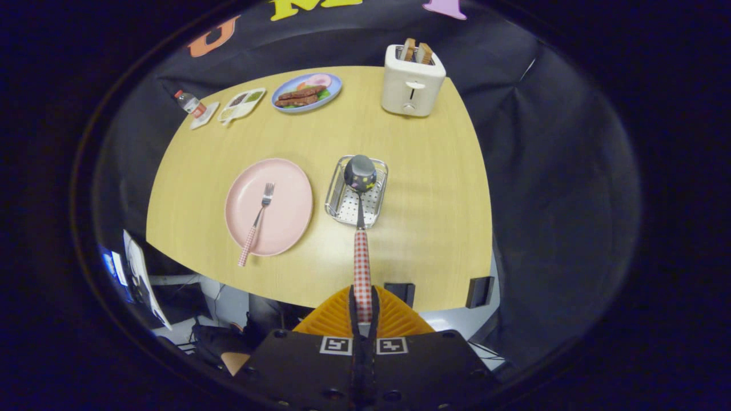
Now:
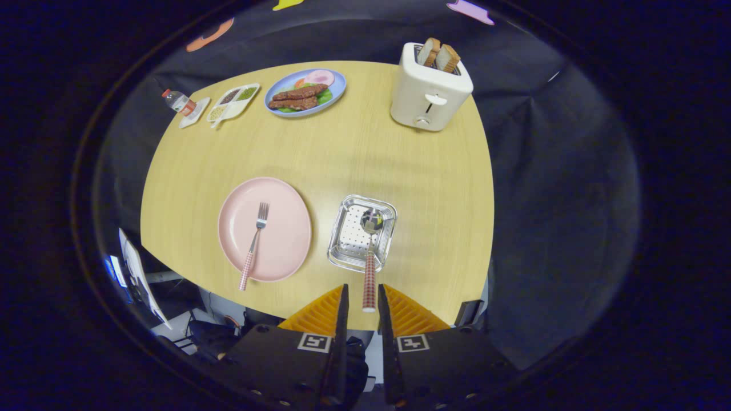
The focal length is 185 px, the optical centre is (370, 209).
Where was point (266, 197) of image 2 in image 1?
[273, 176]
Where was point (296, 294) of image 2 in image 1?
[296, 271]
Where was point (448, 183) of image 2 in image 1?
[439, 159]
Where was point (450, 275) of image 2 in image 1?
[453, 248]
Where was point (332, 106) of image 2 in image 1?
[331, 102]
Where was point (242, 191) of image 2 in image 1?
[250, 174]
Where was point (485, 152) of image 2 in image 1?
[472, 134]
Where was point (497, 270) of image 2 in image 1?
[505, 264]
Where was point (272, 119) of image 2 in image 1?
[278, 115]
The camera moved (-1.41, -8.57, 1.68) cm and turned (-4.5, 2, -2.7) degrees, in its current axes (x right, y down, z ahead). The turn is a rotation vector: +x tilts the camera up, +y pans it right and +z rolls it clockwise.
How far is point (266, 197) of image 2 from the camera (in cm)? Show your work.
In image 1: (273, 176)
Lens distortion: too large to triangulate
Depth by eye ~ 31.2 cm
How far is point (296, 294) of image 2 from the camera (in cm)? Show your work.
In image 1: (296, 271)
Lens distortion: too large to triangulate
Depth by eye ~ 30.4 cm
